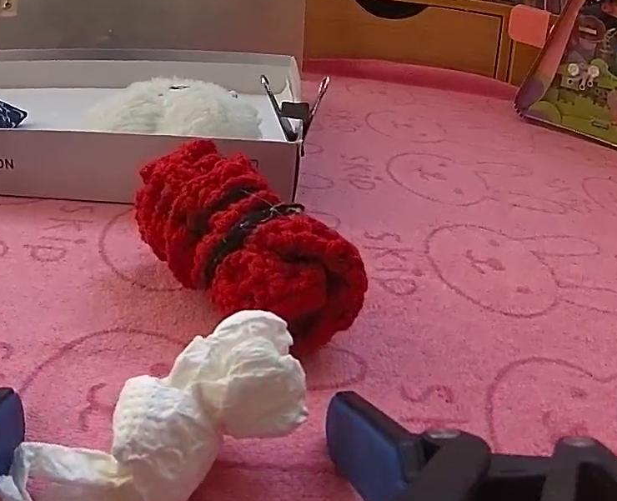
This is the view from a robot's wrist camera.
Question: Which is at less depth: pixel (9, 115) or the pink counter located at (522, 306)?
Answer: the pink counter located at (522, 306)

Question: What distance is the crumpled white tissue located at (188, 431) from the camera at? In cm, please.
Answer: 11.8 cm

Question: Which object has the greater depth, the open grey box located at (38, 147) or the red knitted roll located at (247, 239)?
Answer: the open grey box

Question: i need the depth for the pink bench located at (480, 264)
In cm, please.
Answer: 26.4 cm

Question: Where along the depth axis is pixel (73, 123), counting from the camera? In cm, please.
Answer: 37.4 cm

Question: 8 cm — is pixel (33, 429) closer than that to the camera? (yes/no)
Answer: no

